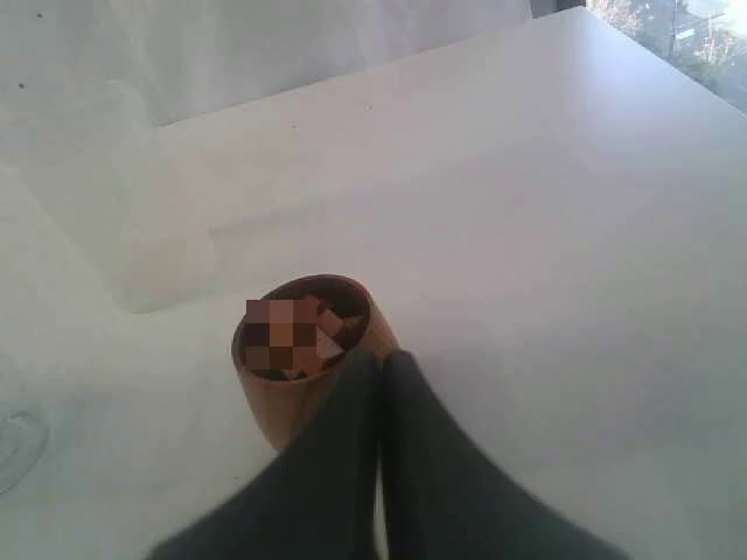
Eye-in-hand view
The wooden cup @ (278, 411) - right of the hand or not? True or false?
false
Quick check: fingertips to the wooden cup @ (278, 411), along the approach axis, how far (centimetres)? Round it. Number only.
10
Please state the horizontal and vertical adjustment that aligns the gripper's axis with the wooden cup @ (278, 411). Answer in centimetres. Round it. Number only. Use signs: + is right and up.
(-4, -7)
